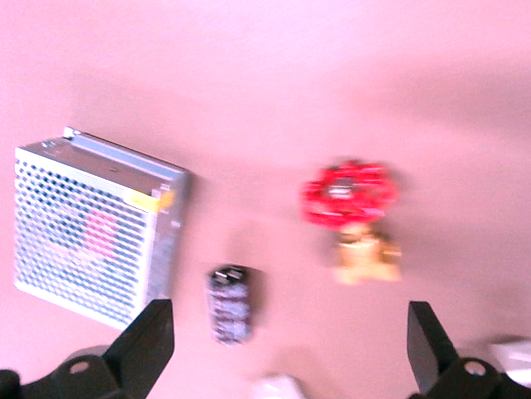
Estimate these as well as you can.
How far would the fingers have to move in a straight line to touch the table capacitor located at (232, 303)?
111 mm.

